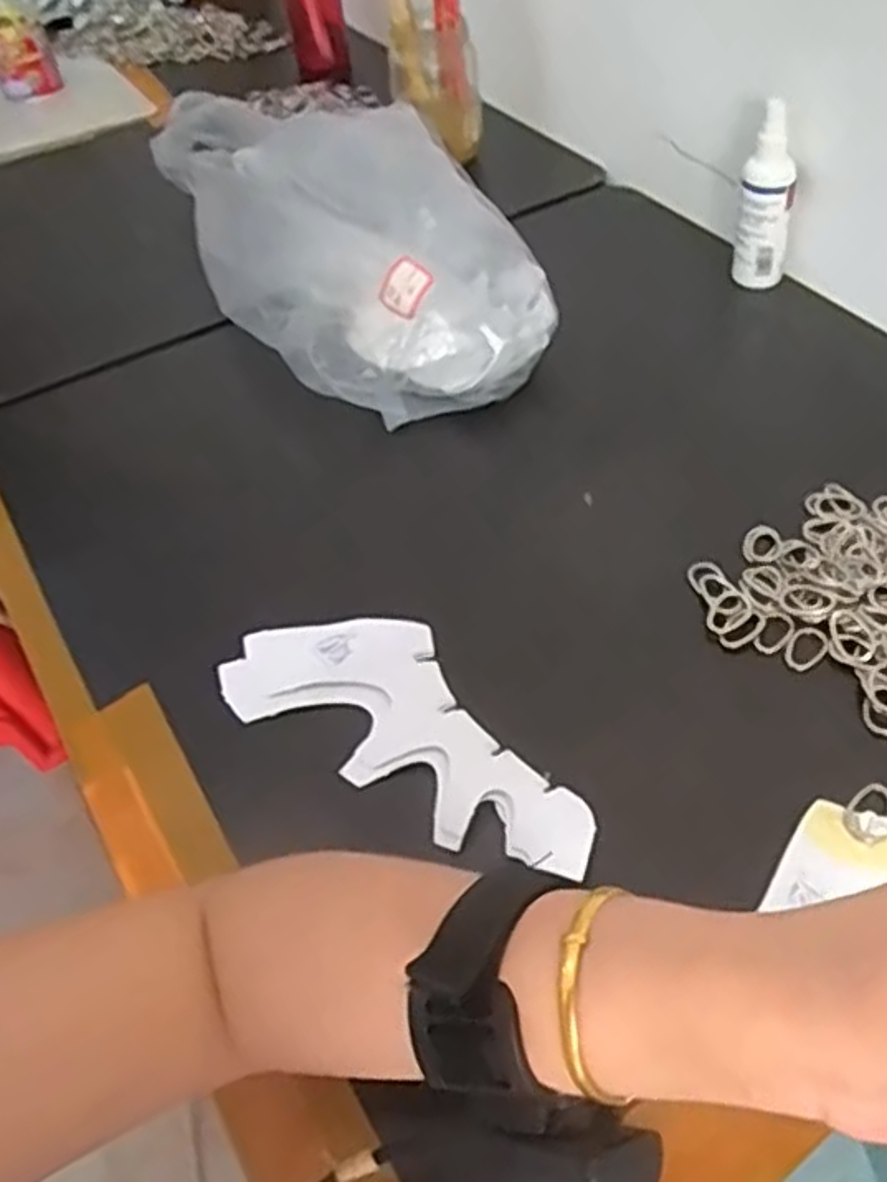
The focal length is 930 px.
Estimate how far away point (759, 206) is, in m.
0.666
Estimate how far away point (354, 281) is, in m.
0.607
